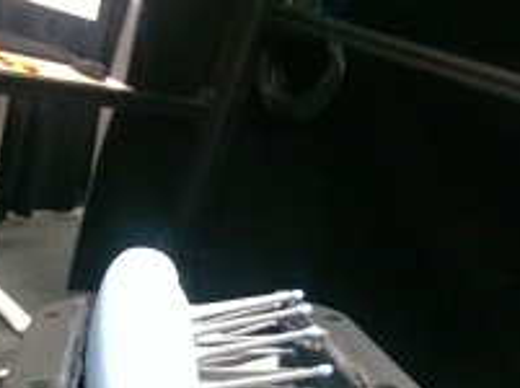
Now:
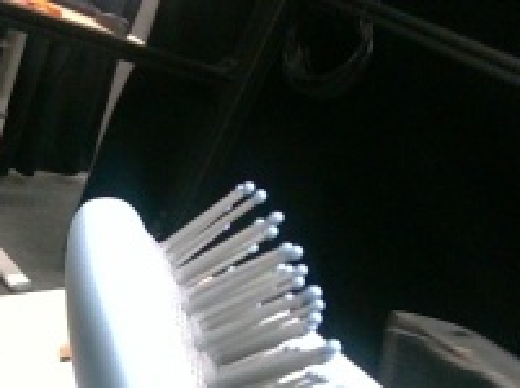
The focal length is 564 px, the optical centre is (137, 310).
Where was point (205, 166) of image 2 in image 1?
[195, 195]
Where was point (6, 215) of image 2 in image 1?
[8, 259]
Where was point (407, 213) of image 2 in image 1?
[397, 222]
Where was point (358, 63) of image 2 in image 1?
[332, 81]
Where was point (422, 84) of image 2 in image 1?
[397, 95]
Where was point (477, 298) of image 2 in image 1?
[476, 299]
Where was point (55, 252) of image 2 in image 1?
[59, 290]
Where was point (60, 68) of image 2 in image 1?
[47, 111]
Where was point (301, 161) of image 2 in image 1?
[288, 181]
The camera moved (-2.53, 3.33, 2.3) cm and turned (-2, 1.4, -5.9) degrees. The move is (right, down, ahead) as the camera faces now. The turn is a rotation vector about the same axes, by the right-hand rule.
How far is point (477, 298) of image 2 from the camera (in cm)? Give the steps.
Same point in image 1: (476, 299)
Lens distortion: small
With the camera's turn undone = (476, 299) rotated by (2, -1.4, 5.9) degrees = (458, 313)
Parallax in x = 458 - 477 = -19 px
Pixels from centre = 458 - 137 = 321 px
Depth = (focal length * move right - pixels from centre * move ahead) / parallax = (564 * (-2.53) - 321 * 2.3) / (-19) = (-1426.92 - 738.3) / (-19) = -2165.22 / (-19) = 114.0 cm
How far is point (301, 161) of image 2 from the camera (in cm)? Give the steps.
Same point in image 1: (288, 181)
Lens distortion: small
With the camera's turn undone = (288, 181) rotated by (2, -1.4, 5.9) degrees = (288, 177)
Parallax in y = 177 - 161 = 16 px
Pixels from centre = 177 - 310 = -133 px
Depth = (focal length * move down - pixels from centre * move ahead) / parallax = (564 * 3.33 - (-133) * 2.3) / 16 = (1878.12 - (-305.9)) / 16 = 2184.02 / 16 = 136.5 cm
